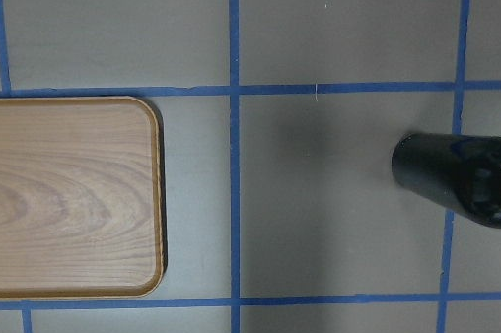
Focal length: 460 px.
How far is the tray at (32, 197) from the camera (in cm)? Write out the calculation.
Actual span: about 22.5 cm
Edges: (30, 98), (32, 296)
Apparent span = sqrt((32 - 30)^2 + (296 - 98)^2) = 198 px
Distance from the camera = focal length * actual span / apparent span = 460 * 22.5 / 198 = 52.3 cm
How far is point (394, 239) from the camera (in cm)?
52.0
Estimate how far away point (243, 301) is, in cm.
53.1
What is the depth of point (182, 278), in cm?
52.5
